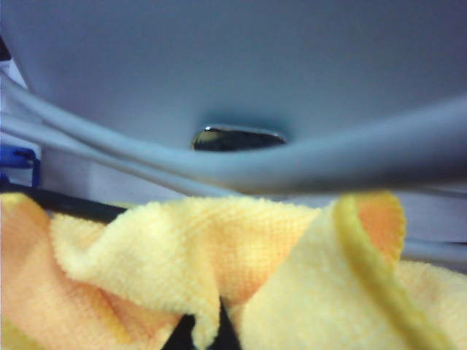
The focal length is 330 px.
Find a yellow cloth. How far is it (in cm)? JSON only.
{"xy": [305, 277], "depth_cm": 8.5}
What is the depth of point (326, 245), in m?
0.083
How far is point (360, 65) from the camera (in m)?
0.121
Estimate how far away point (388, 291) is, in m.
0.077
